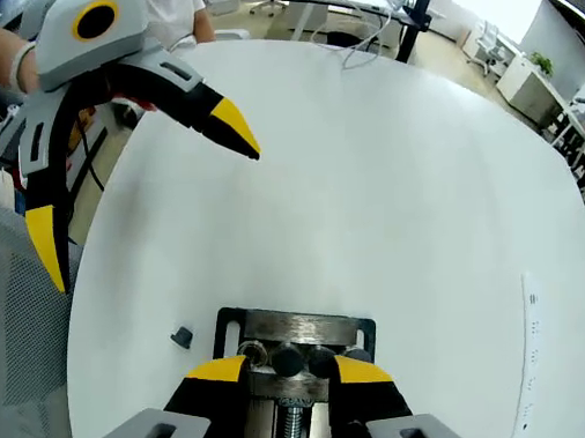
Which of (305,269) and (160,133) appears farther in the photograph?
(160,133)

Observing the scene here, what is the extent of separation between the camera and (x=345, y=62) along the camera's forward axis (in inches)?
15.32

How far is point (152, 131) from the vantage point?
288 mm

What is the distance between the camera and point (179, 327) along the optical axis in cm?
18.6

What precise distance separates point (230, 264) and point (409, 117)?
0.334 meters

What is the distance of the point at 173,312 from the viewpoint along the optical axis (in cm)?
19.2

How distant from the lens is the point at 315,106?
0.317 meters

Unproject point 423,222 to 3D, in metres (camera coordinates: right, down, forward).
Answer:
(0.148, 0.001, 0.249)

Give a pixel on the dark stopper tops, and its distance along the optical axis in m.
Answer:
(286,356), 0.112 m

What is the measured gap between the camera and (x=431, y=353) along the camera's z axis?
0.186m

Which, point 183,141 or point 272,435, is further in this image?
point 183,141

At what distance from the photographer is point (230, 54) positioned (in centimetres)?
38.5

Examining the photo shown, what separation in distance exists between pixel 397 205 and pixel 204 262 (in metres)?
0.210

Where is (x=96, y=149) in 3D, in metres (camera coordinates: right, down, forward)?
(-1.266, -0.495, 1.183)

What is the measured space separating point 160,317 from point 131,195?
14.6 centimetres

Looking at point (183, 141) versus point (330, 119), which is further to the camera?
point (330, 119)

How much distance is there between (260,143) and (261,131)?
22mm

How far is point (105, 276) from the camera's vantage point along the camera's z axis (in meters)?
0.199
